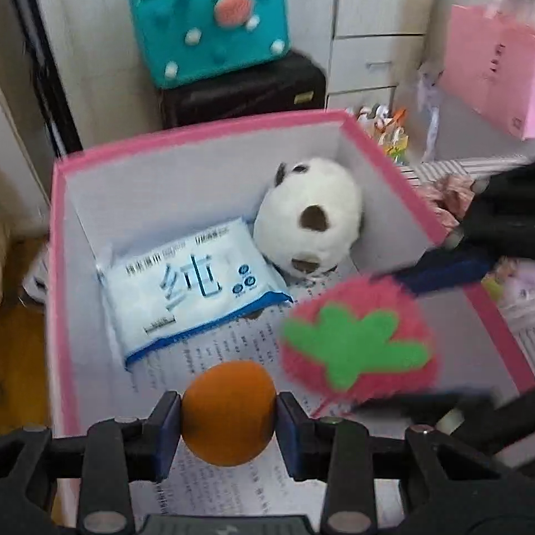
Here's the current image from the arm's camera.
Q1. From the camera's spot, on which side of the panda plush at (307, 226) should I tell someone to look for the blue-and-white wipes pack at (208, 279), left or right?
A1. Left.

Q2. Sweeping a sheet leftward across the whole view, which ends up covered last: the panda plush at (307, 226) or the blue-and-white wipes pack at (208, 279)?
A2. The blue-and-white wipes pack.

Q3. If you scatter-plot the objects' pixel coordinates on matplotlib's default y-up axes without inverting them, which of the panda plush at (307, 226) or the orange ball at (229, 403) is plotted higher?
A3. The orange ball.

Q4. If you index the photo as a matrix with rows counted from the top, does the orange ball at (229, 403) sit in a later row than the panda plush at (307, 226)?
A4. Yes.

